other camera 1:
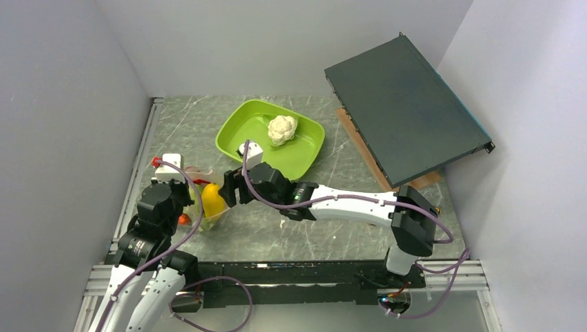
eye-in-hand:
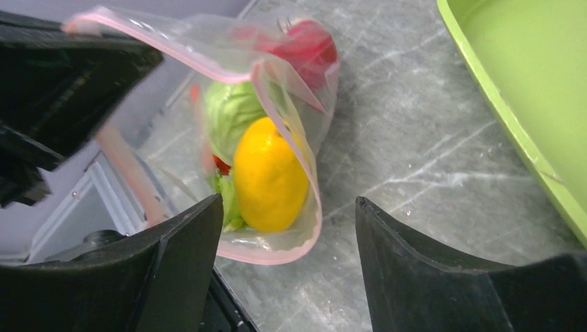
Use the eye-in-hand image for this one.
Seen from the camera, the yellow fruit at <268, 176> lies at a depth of 207 millimetres.
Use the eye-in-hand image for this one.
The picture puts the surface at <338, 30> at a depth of 404 millimetres.
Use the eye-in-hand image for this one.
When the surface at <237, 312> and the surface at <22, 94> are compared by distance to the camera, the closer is the surface at <22, 94>.
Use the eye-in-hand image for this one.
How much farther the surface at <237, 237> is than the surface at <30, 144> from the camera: 97 millimetres.
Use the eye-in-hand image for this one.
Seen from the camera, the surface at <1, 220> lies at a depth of 492 millimetres.
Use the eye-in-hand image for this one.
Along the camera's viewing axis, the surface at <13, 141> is 133 millimetres out.
